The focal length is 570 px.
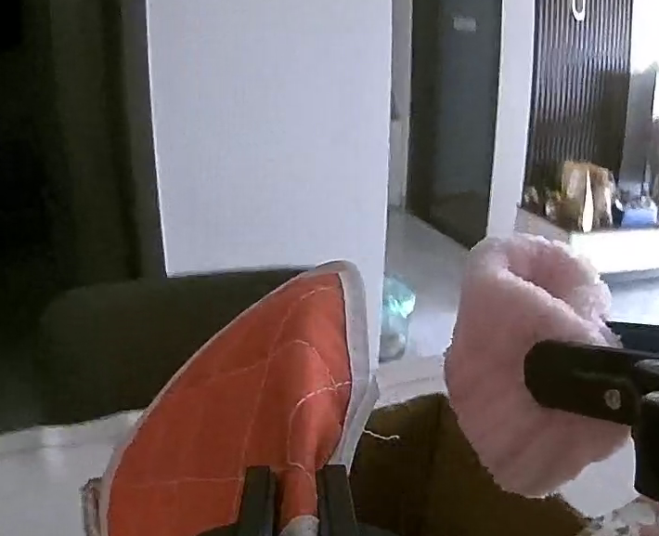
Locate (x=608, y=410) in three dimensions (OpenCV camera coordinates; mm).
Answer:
(68, 33, 124)

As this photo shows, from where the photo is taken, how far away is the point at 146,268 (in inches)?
53.93

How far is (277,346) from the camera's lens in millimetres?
168

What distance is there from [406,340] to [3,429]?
4.653 ft

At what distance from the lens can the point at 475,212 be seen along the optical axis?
3180 mm

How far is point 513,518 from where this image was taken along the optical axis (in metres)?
0.30

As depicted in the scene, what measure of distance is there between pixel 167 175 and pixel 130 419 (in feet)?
2.79

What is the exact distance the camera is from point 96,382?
1.902 feet

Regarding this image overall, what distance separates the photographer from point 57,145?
1364mm

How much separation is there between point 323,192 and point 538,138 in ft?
5.16

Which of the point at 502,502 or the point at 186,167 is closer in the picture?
the point at 502,502

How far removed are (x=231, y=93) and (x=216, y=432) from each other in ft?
4.08

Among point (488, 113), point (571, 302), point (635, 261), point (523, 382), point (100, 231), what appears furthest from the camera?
point (488, 113)

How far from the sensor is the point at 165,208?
1331mm

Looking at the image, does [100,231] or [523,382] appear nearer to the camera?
[523,382]

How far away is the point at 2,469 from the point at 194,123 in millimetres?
972

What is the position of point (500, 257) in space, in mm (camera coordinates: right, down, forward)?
(56, -4, 182)

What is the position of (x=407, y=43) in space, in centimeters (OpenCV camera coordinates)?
(51.7, -146.4, 348.9)

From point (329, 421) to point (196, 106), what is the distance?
124.2 cm

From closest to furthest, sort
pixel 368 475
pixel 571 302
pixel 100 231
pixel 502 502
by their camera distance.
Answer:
pixel 571 302, pixel 502 502, pixel 368 475, pixel 100 231

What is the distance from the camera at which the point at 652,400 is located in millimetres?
89

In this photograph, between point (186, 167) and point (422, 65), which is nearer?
point (186, 167)

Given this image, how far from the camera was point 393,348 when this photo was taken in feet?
6.60
